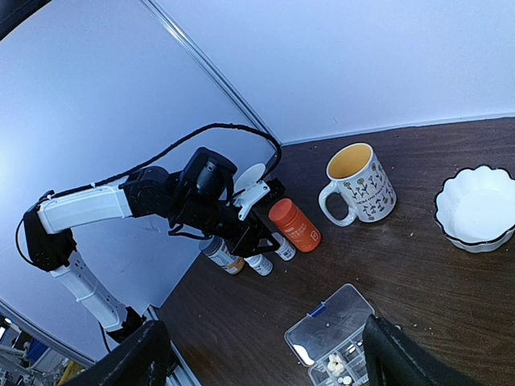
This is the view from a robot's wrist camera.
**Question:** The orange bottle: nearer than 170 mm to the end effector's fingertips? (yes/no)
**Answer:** No.

